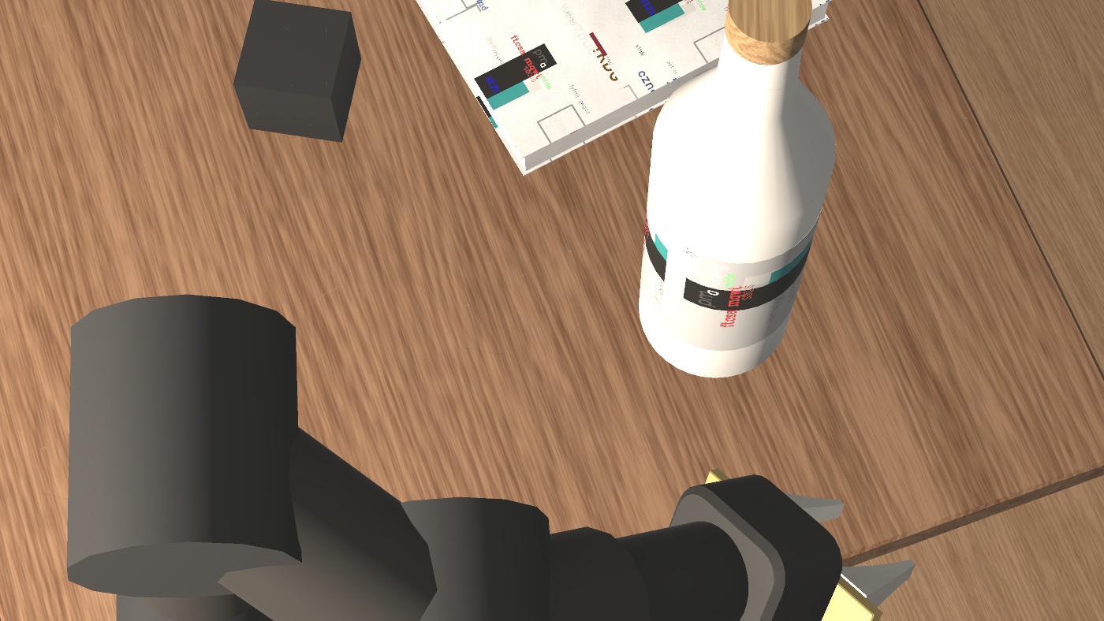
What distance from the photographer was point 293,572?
624 mm

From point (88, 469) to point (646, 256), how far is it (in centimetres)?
34.6

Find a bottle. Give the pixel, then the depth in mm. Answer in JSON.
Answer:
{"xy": [735, 196], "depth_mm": 765}

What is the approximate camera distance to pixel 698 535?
739 mm

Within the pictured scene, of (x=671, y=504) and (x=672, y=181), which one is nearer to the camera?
(x=672, y=181)

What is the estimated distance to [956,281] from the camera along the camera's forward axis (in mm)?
968

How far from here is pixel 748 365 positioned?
0.94m

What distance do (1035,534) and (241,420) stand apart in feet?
4.49

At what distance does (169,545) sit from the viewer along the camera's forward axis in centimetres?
58.9

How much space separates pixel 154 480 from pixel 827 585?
287mm

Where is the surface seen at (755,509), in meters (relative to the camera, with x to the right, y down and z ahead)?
(0.080, 0.079, 0.756)

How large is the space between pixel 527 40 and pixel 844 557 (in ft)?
1.02

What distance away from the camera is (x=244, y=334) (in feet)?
2.04

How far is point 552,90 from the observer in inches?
38.79

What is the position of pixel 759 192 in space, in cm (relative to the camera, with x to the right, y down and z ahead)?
(8.3, -4.7, 76.3)

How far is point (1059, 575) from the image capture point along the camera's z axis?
182.6 centimetres

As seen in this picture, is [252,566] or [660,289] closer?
[252,566]

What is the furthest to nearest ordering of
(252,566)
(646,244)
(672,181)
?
(646,244) → (672,181) → (252,566)
